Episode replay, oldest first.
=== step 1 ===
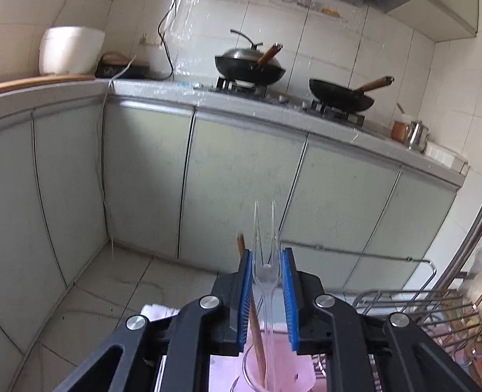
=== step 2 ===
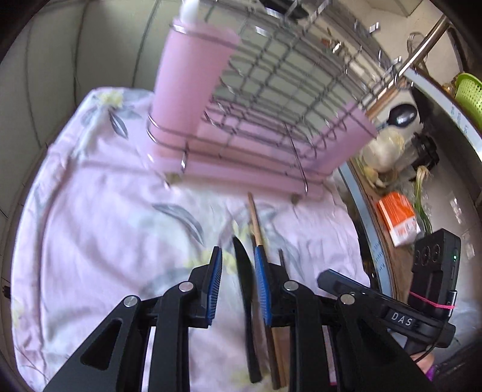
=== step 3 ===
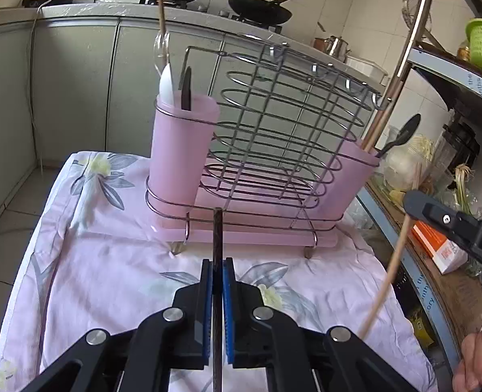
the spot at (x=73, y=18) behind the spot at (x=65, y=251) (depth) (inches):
13.9
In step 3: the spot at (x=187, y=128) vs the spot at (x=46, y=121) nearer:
spot at (x=187, y=128)
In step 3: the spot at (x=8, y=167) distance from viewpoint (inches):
25.2
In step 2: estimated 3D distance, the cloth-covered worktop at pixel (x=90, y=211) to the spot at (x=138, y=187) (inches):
2.4
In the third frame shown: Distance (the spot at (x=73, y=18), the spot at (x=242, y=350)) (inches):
40.9
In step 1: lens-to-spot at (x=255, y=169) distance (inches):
32.6
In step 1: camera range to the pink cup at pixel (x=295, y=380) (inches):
5.9
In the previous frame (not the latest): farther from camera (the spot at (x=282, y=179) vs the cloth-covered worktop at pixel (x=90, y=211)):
spot at (x=282, y=179)
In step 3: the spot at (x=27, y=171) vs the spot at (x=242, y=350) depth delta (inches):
29.0
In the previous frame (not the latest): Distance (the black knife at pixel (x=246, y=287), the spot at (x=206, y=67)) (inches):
7.9
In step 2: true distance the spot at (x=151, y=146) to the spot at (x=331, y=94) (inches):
39.2
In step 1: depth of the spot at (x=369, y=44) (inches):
40.3
